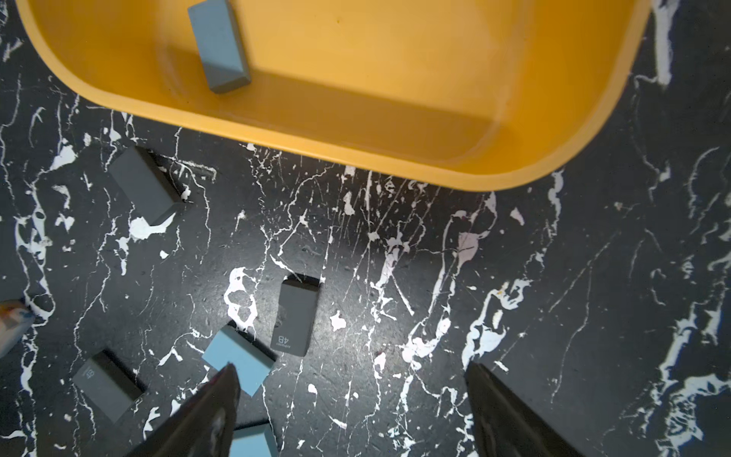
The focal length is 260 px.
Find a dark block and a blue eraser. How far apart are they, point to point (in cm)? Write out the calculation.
Dark block: pixel (143, 183), depth ~ 16.7 cm
Blue eraser: pixel (229, 348), depth ~ 17.4 cm
Gap across the image ~ 11.6 cm
Depth gap = 17.4 - 16.7 = 0.7 cm
Distance = sqrt(gap across the image**2 + depth gap**2) = sqrt(11.6**2 + 0.7**2) = 11.6 cm
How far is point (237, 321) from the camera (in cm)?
18.2
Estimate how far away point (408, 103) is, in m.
0.155
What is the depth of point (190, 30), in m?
0.159
